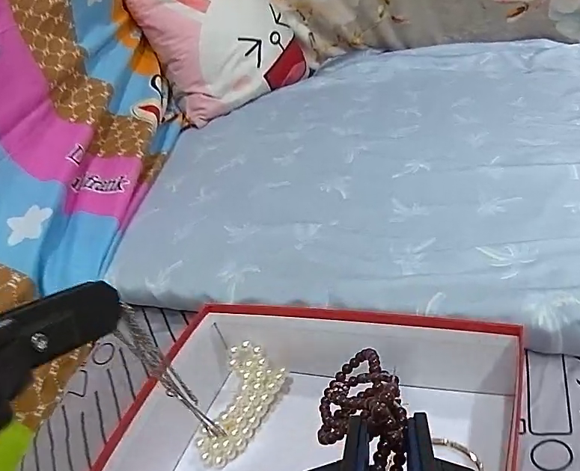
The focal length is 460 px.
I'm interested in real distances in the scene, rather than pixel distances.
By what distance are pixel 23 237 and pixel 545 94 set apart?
2.554 feet

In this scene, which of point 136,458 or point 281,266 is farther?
point 281,266

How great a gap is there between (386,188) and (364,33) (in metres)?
0.683

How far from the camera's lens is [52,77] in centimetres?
63.3

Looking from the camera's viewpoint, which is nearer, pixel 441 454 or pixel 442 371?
pixel 441 454

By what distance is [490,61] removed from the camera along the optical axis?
823 millimetres

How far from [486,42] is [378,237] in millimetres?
740

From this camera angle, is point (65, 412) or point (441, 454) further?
point (65, 412)

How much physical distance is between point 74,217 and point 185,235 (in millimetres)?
176

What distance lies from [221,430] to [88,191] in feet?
1.417

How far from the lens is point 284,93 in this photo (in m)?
0.933

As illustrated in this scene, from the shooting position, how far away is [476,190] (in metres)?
0.440

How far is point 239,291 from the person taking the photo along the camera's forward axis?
39.8cm

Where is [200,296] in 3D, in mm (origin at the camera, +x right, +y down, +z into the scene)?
(-83, 53, 417)

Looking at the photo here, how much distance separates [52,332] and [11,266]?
0.430 m

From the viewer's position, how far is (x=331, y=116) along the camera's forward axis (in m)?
0.727

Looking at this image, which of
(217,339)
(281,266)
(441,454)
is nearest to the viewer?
(441,454)

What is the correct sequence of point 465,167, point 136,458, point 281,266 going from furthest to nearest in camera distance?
point 465,167 > point 281,266 > point 136,458

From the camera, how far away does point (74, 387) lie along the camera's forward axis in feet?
1.326

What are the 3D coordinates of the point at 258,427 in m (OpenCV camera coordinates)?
(-0.026, 0.134, 0.310)

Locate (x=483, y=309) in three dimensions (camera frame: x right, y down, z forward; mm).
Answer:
(133, 49, 298)

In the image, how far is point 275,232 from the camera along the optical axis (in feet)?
1.510

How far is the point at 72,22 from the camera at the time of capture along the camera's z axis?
0.669 meters
